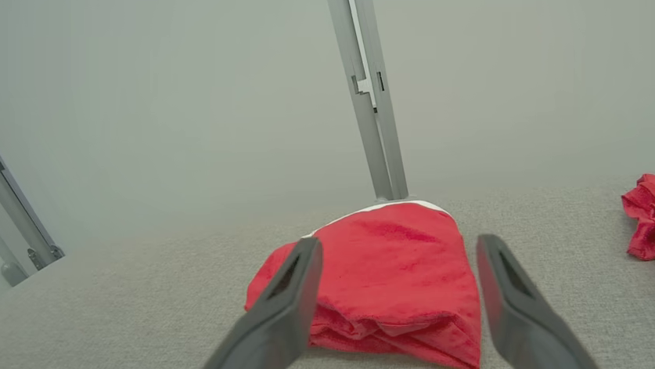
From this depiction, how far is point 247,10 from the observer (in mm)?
803

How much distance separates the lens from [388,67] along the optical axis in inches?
29.42

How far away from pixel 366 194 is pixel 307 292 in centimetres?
78.1

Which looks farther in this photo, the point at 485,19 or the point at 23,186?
the point at 23,186

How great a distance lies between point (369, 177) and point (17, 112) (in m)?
0.917

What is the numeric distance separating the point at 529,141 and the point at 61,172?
3.840ft

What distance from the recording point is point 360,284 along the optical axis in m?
0.273

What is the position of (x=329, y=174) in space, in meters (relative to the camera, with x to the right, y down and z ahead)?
(0.008, -0.022, 0.887)

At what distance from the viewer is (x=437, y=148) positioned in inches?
30.58

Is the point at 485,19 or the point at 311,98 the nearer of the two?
the point at 485,19

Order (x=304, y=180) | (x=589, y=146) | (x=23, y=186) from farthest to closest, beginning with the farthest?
(x=23, y=186)
(x=304, y=180)
(x=589, y=146)

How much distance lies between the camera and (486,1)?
652 mm

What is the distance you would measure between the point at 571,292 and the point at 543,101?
527 millimetres

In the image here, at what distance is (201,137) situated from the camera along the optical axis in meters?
0.950

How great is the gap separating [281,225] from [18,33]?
884 millimetres

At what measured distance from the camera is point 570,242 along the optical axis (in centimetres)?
31.4

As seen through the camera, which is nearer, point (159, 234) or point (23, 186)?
point (159, 234)

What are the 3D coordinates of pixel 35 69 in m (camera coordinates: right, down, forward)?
(-0.682, -0.269, 1.014)

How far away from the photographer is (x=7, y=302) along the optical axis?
56.7cm

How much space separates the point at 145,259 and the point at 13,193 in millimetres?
925

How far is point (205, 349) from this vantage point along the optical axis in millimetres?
325

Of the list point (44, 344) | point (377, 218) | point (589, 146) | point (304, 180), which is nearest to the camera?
point (377, 218)

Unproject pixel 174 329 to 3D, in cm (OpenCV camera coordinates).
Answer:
(-13.8, 13.2, 36.4)
